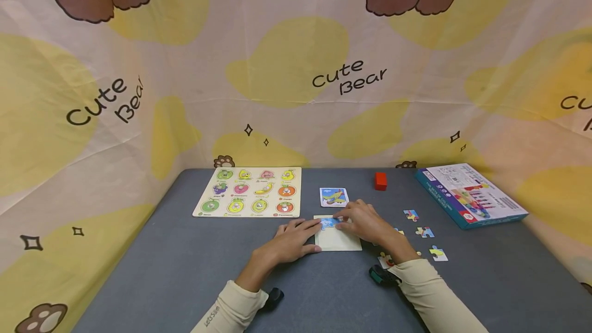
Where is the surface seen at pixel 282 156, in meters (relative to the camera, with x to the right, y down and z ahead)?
(-0.057, -0.035, 0.740)

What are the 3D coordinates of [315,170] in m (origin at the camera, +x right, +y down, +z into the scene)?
(0.057, 0.017, 0.768)

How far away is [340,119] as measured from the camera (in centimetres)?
63.9

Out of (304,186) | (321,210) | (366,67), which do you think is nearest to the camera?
(366,67)

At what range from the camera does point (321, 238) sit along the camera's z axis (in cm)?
55.3

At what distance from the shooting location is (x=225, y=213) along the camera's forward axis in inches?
24.35

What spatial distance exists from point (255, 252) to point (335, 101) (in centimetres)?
46.2

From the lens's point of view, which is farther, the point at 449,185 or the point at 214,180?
the point at 214,180

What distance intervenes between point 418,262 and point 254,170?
1.806 feet

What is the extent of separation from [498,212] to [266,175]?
2.148ft

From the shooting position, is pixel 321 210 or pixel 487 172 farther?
pixel 487 172

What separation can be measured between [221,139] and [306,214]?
1.240ft

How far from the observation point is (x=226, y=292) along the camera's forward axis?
0.38 m

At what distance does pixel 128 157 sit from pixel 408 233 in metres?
0.70

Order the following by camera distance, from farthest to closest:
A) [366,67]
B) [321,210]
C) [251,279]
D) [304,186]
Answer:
1. [304,186]
2. [321,210]
3. [366,67]
4. [251,279]

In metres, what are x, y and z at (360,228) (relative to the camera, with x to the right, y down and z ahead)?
(0.136, 0.153, 0.485)

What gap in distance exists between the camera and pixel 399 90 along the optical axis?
58.7 centimetres

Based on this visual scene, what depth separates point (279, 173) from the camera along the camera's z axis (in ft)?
2.45

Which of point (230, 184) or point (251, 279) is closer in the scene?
point (251, 279)

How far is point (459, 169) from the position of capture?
69.6 cm

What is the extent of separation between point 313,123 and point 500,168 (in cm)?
62.2

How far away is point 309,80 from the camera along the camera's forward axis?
0.56 meters

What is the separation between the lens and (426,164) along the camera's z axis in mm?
754
